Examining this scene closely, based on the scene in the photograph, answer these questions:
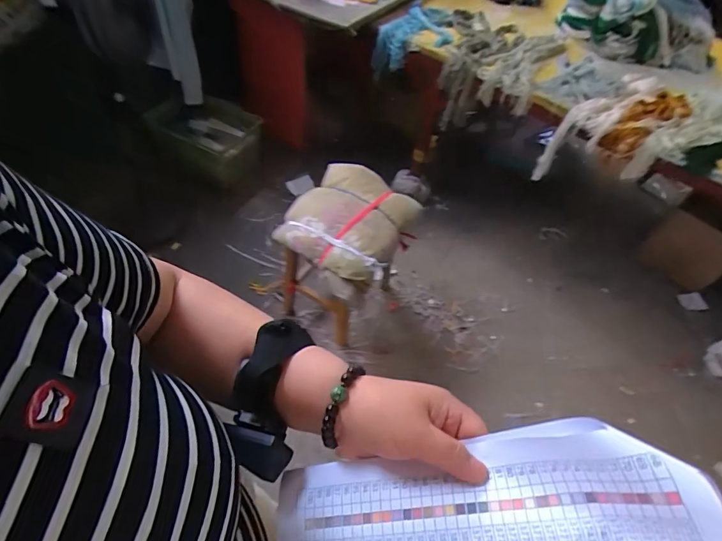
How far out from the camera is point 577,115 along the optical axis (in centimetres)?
150.0

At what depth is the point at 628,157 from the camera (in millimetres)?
1449

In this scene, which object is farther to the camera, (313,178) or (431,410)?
(313,178)

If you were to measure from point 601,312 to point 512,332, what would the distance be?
420 mm

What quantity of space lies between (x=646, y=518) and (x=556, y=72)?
1.815 m

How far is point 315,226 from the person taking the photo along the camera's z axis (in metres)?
1.285

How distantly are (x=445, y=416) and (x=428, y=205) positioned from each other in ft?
6.048

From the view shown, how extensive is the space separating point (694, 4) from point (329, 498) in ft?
8.472

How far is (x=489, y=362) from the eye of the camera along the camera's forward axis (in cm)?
162.3

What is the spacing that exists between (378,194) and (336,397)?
109.5 cm

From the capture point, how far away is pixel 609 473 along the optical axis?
259mm

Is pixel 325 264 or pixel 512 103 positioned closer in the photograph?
pixel 325 264

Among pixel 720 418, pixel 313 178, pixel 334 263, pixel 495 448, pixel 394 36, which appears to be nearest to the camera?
pixel 495 448

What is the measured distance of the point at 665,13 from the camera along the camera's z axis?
185.3 centimetres

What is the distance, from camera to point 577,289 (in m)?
1.886

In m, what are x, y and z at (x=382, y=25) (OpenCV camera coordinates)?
(0.100, -1.131, 1.965)

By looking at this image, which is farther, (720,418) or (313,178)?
(313,178)

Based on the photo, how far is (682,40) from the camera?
1.845 meters

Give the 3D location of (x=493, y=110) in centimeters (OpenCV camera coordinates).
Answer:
(76.6, -93.1, 246.5)

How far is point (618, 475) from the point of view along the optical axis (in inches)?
10.08

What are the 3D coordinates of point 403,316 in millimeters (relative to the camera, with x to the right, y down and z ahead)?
(170, 187, 1718)

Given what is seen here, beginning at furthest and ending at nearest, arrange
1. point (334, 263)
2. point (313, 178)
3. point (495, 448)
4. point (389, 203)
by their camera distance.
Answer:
point (313, 178) → point (389, 203) → point (334, 263) → point (495, 448)

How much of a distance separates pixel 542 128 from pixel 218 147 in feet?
5.816
